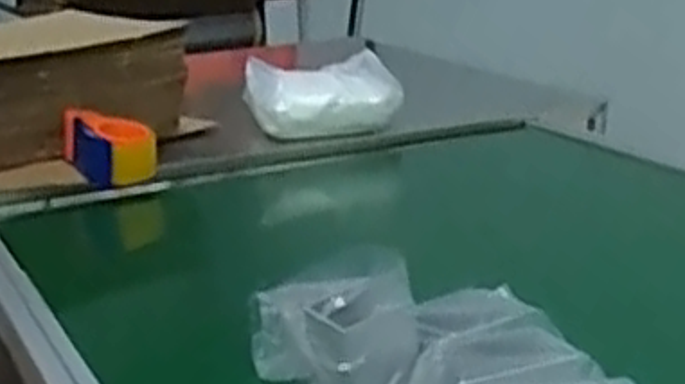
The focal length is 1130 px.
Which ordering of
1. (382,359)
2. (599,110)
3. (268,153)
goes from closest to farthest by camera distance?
(382,359) < (268,153) < (599,110)

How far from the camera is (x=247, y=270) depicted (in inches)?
69.89

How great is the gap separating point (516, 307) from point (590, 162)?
0.877m

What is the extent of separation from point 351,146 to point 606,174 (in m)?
0.420

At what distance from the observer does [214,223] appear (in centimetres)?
169.5

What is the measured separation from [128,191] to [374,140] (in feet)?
1.386

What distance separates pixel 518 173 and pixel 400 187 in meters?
0.199

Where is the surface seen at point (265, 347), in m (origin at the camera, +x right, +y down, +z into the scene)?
(-0.070, 0.140, 1.015)

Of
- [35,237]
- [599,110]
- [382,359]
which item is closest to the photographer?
[382,359]

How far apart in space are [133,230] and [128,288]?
13.0cm

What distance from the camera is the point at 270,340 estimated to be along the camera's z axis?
1.001m

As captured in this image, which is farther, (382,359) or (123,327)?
(123,327)

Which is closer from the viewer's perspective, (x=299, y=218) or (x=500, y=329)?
(x=500, y=329)

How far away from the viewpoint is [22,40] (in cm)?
172.2

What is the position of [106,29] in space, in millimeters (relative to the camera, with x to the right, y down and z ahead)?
(-383, -264, 1858)

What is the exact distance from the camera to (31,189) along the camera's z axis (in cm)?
155.8

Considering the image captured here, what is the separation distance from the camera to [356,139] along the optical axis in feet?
5.822

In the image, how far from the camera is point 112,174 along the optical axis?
4.979 ft

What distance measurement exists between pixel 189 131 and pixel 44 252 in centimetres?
30.1

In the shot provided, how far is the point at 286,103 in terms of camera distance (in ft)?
5.539

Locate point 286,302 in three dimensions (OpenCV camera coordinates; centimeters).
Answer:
(-4.7, 9.4, 95.8)

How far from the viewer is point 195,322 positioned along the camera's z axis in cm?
182.2

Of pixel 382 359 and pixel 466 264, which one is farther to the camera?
pixel 466 264
